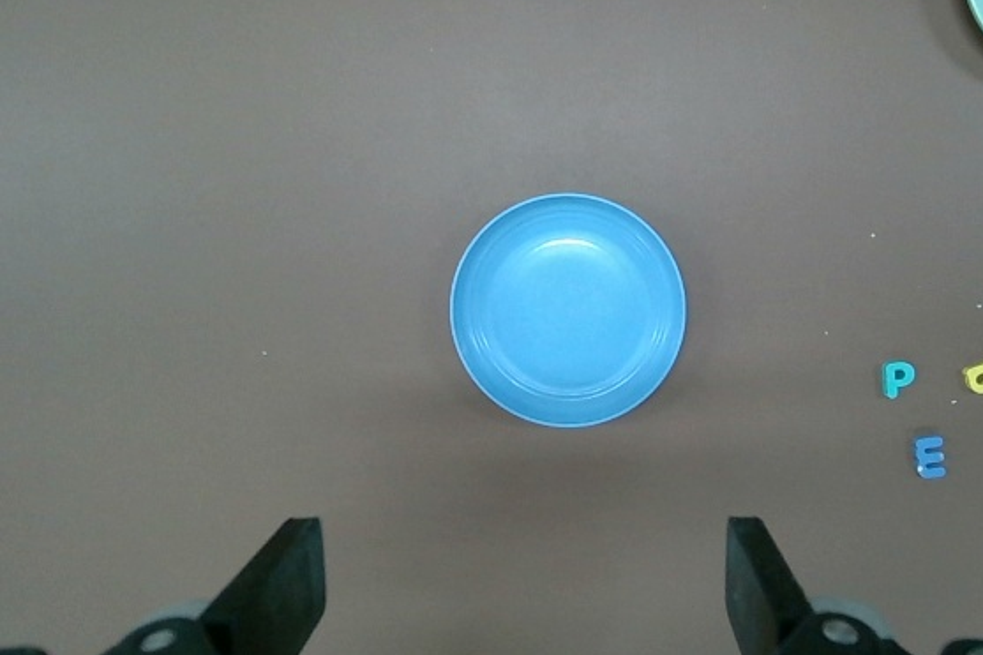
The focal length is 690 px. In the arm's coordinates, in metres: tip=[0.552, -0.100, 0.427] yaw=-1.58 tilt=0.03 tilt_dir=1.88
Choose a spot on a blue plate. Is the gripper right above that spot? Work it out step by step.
Blue plate: at (567, 292)
Going straight down, the gripper lands at: (571, 298)
Offset right in the image ~ -0.004 m
Offset up in the image ~ 0.005 m
Image right, in the arm's axes = (cos(yaw), sin(yaw)) = (cos(-1.58), sin(-1.58)) = (-0.009, -1.000)
Image up, in the arm's axes = (-sin(yaw), cos(yaw)) = (1.000, -0.009)
Move = offset right * image right + offset up * image up = -0.004 * (-0.009, -1.000) + 0.005 * (1.000, -0.009) = (0.005, 0.004) m
Target = tip + move = (0.552, -0.100) + (0.005, 0.004) = (0.557, -0.096) m
Length of the move = sqrt(0.005**2 + 0.004**2) = 0.006 m
Lined up (within 0.02 m)? 0.006 < 0.02, so yes
